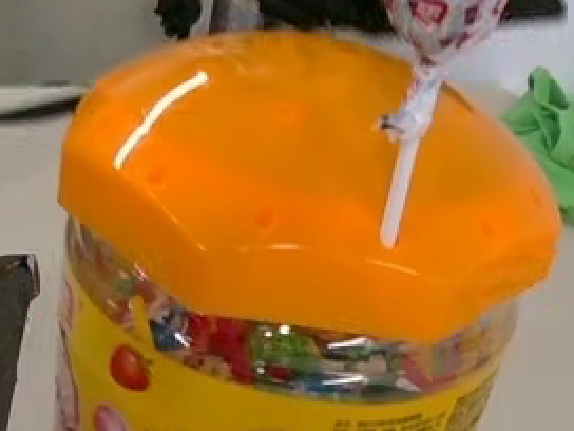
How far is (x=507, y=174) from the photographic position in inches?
8.72

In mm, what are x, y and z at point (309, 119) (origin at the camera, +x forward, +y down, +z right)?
(211, -24, 5)

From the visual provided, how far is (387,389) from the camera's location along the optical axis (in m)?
0.211

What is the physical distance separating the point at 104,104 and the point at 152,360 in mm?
70

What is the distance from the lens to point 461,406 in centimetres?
23.3

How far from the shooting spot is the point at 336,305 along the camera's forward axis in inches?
7.68

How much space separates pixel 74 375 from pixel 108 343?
0.027 meters

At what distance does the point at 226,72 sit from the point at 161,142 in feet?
0.111

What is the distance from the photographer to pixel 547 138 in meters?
0.803

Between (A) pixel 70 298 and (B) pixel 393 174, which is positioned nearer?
(B) pixel 393 174

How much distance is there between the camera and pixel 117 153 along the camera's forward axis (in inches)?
8.26

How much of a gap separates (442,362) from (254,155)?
72 millimetres

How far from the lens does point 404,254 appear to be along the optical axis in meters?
0.193

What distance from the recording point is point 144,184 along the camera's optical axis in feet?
0.659

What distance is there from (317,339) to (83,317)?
0.071 meters

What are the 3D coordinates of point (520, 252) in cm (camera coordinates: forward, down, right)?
(21.2, 1.0, 5.9)

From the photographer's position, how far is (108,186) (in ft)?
0.683

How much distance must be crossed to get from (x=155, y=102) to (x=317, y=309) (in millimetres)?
71

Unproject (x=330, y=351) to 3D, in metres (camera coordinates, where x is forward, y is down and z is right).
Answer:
(0.204, 0.033, 0.010)
